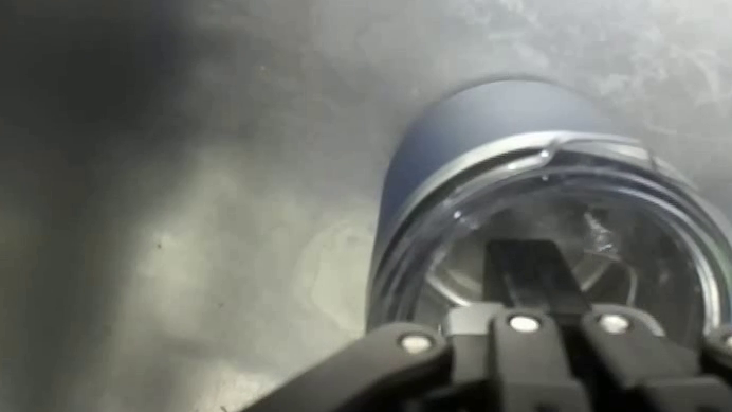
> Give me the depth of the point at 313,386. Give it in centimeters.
11.0 centimeters
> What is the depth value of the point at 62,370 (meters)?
0.303 meters
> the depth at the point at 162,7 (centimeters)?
26.2 centimeters
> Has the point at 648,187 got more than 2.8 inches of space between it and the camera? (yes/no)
yes
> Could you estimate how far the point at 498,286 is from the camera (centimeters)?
15.1 centimeters
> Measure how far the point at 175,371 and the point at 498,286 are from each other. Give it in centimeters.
19.0 centimeters
